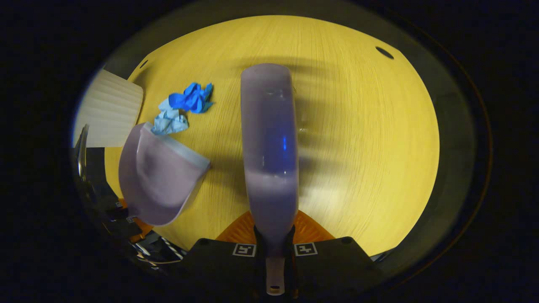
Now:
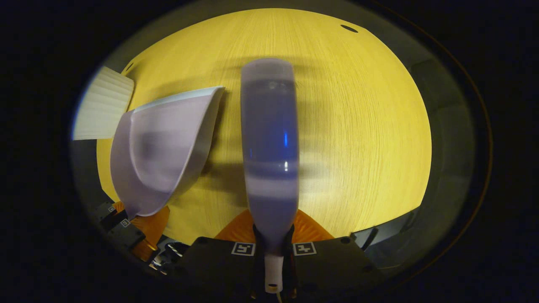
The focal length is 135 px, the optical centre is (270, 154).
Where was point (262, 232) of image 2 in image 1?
on the gripper
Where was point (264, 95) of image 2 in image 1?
moved
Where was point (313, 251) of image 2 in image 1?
on the gripper
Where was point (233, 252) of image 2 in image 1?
on the gripper
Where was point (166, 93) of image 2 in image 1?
hidden
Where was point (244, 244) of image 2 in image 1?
on the gripper
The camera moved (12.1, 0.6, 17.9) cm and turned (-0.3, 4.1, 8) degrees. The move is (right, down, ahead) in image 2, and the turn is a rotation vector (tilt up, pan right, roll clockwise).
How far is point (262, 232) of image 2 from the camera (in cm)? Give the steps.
Match in image 1: it moves with the camera, so can't triangulate
Estimated depth ≈ 9.2 cm
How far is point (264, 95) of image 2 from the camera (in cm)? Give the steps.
Match in image 1: it moved, so can't triangulate
Estimated depth ≈ 8.1 cm
